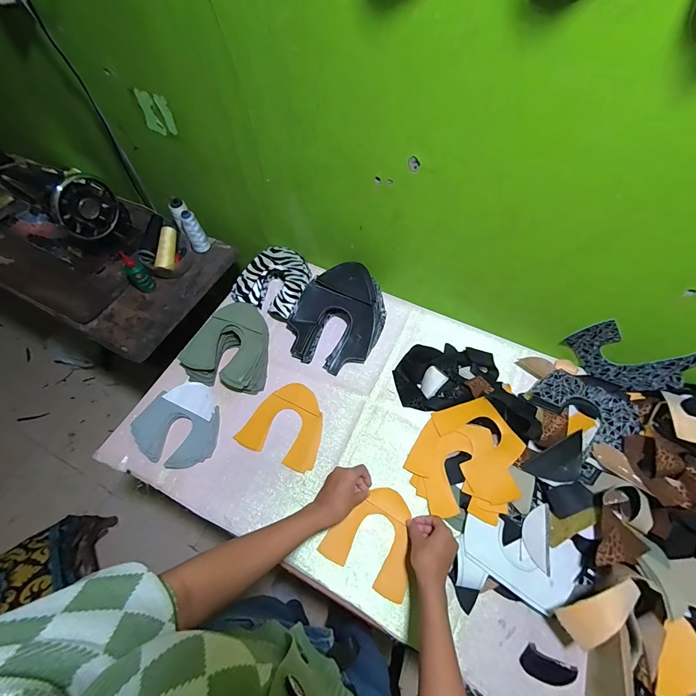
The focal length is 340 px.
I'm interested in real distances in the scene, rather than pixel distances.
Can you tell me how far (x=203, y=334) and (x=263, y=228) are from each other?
1.061ft

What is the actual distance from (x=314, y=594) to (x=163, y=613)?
1.042 metres

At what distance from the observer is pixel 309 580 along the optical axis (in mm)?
560

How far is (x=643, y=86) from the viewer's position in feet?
1.223

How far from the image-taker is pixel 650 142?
41.1cm

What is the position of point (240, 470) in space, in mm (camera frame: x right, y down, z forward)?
(-206, 234, 649)

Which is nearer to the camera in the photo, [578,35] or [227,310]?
[578,35]

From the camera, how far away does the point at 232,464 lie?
2.143 ft

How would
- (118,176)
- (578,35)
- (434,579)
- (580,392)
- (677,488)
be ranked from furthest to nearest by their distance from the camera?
(118,176) → (580,392) → (677,488) → (434,579) → (578,35)

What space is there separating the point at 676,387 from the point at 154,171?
51.38 inches

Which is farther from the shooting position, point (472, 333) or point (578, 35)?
point (472, 333)

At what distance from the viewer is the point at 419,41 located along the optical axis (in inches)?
16.52

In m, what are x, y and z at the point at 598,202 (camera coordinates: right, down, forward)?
(0.370, -0.215, 0.499)

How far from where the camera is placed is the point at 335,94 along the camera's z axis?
1.714 ft

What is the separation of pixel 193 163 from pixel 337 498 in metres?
0.849

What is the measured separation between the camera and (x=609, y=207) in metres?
0.496

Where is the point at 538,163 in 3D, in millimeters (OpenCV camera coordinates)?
(283, -272, 501)

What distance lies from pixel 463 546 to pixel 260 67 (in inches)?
33.99

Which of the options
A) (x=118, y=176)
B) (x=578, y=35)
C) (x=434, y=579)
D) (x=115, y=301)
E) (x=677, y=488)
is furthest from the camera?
(x=118, y=176)

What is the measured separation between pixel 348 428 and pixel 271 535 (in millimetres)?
276

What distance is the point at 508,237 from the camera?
2.039 feet

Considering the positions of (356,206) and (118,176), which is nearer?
(356,206)

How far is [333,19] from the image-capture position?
17.64 inches
